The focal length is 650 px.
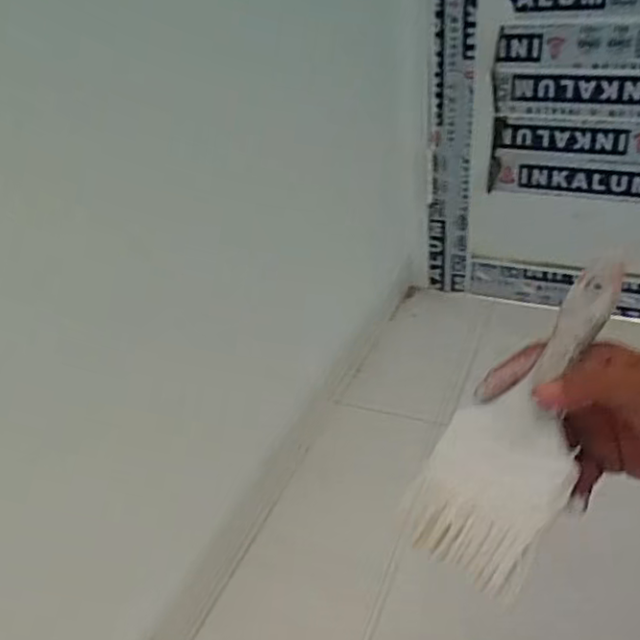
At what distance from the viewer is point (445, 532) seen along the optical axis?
367 mm

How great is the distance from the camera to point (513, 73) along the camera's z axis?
42.18 inches

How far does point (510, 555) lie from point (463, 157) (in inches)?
37.47

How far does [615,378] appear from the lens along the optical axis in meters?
0.366

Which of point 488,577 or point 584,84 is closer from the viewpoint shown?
point 488,577

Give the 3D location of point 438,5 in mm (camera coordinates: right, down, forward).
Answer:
(191, -506, 1053)

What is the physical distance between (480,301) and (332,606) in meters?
0.695

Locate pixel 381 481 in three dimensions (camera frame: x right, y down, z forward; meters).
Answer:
(0.091, 0.238, 0.964)

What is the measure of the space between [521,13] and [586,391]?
2.891 ft

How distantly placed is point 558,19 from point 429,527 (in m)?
0.927

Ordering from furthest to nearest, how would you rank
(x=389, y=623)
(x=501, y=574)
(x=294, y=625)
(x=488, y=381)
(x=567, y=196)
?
(x=567, y=196) > (x=294, y=625) > (x=389, y=623) > (x=488, y=381) > (x=501, y=574)

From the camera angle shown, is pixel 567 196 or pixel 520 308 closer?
pixel 567 196

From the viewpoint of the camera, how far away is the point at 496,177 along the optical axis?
46.28 inches

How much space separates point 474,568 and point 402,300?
98.8 cm

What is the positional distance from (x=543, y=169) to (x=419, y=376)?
1.378 ft

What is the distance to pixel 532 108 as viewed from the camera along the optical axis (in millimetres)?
1101

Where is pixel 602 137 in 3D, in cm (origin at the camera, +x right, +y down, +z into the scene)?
(46.1, -29.8, 107.3)

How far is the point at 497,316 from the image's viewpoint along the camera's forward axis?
4.179 feet

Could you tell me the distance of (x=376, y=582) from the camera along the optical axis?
85.8 centimetres

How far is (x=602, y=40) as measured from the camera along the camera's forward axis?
3.330ft

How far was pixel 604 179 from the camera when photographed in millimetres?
1109

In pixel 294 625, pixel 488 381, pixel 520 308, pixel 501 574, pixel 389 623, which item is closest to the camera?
pixel 501 574
